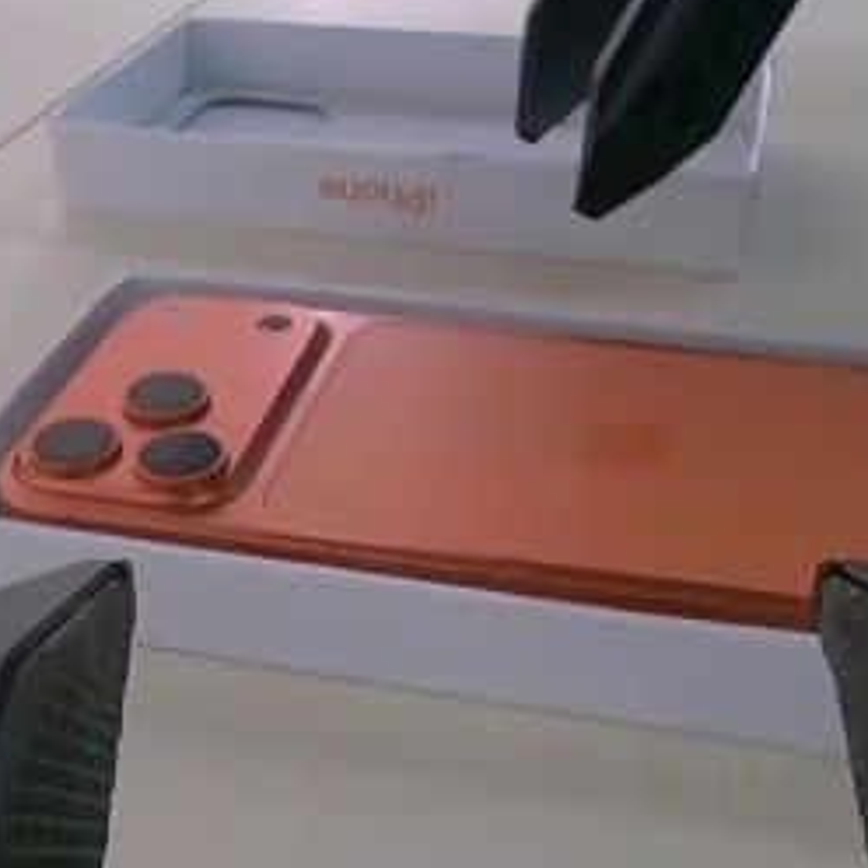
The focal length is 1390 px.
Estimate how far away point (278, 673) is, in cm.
21.9
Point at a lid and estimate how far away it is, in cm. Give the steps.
Pixel: (400, 159)
Opposite edges: (71, 98), (757, 165)
Size in pixels = √((757 − 71)² + (165 − 98)²) = 689 px
True size ≈ 18.6 cm
Distance from the camera = focal length × true size ÷ size in pixels = 1390 × 18.6 ÷ 689 = 37.5 cm
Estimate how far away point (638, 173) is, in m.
0.278
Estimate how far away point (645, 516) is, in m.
0.223
